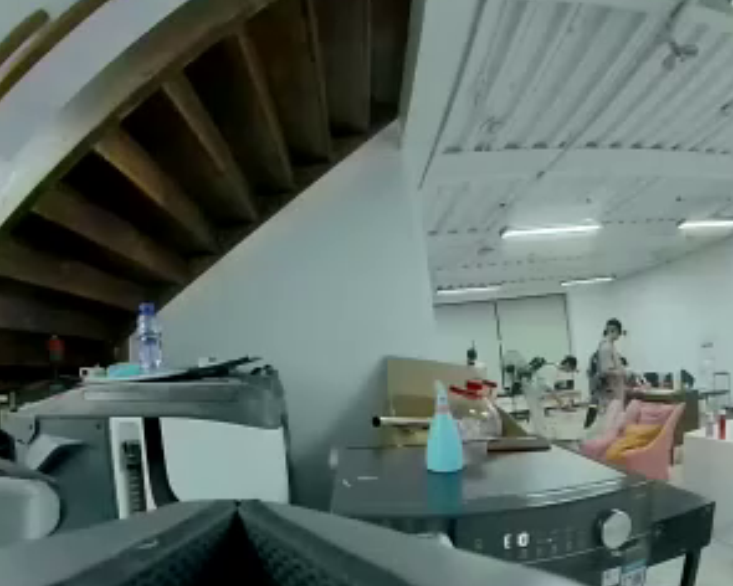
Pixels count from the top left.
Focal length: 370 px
Operator: What's the camera depth reading for point (411, 239) (m)?
Robot: 2.24 metres
Operator: What's the camera depth reading for point (349, 274) (m)?
Robot: 2.13 metres
Operator: What's the camera depth reading for point (396, 135) (m)?
Robot: 2.31 metres
Operator: What's the camera depth reading for point (587, 296) (m)?
Robot: 5.33 metres
Operator: What's the camera depth reading for point (242, 177) (m)?
Robot: 1.75 metres
Operator: What's the camera depth reading for point (450, 309) (m)?
Robot: 5.56 metres
